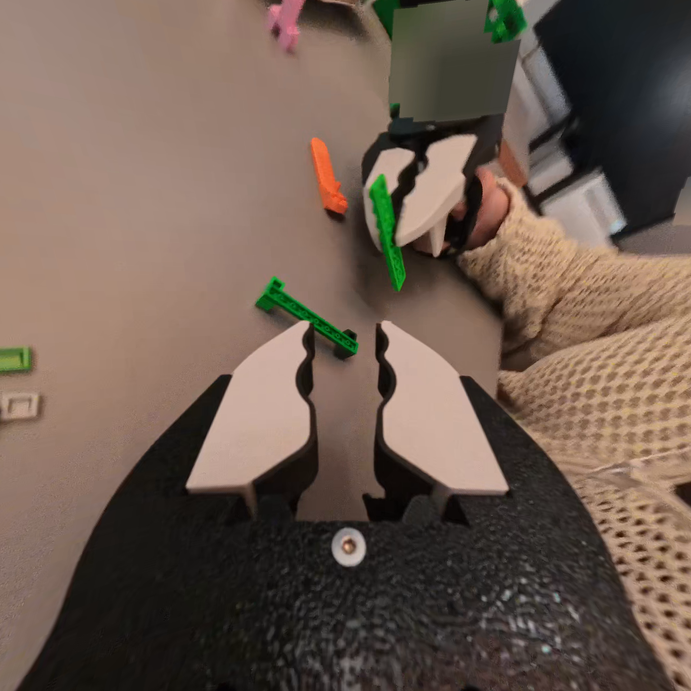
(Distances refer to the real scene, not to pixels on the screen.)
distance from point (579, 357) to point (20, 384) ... 37.5 centimetres
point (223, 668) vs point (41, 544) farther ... point (41, 544)
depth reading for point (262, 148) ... 20.3 centimetres
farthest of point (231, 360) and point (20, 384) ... point (231, 360)
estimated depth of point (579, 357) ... 27.6 centimetres
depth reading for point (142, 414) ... 11.2 centimetres
